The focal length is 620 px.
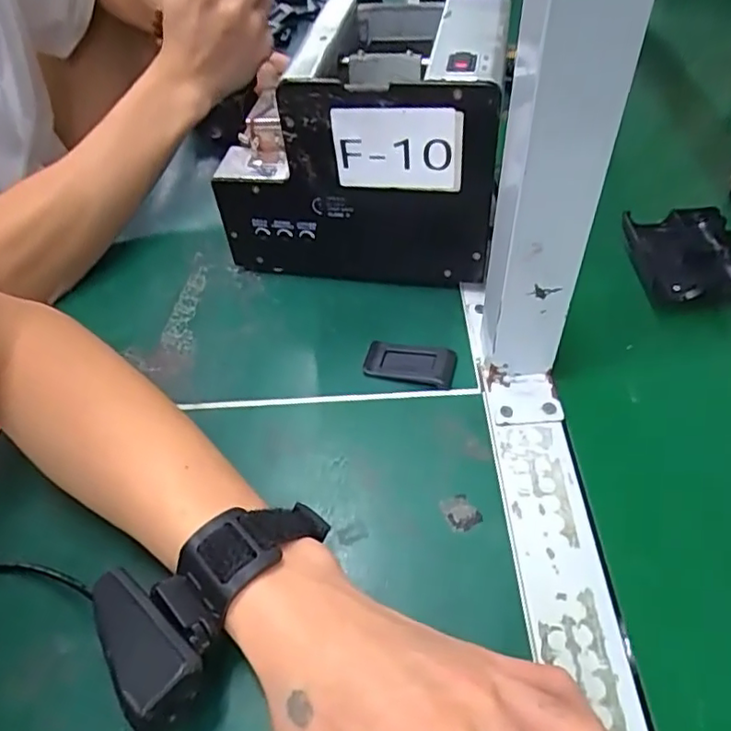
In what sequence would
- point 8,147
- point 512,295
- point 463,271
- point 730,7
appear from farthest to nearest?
point 730,7 > point 8,147 > point 463,271 > point 512,295

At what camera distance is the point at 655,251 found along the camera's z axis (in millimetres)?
453

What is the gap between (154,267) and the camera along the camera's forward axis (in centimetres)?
47.2

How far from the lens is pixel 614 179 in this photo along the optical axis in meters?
1.26

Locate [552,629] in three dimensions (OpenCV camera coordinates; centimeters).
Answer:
(8.6, 12.2, 29.1)

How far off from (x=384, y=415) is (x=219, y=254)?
20.0cm

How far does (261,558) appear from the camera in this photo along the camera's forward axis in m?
0.27

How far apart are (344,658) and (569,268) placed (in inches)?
8.26

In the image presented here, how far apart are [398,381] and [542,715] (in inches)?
7.83

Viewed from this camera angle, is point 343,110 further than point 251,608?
Yes

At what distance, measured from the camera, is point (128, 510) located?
11.90 inches

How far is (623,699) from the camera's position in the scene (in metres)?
0.27

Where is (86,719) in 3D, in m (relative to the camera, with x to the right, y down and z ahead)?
(-0.123, 0.156, 0.275)

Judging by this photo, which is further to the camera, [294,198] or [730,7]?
[730,7]

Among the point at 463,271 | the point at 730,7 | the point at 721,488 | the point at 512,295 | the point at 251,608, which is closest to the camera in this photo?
the point at 251,608

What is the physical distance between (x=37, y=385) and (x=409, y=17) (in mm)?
330

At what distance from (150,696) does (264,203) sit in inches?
11.34

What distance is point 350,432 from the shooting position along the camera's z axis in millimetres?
365

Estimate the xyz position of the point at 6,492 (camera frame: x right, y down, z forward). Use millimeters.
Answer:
(-196, 69, 336)

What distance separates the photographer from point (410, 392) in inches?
14.99

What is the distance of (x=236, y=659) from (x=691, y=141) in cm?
121.0

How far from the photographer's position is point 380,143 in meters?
0.35

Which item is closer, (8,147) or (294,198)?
(294,198)
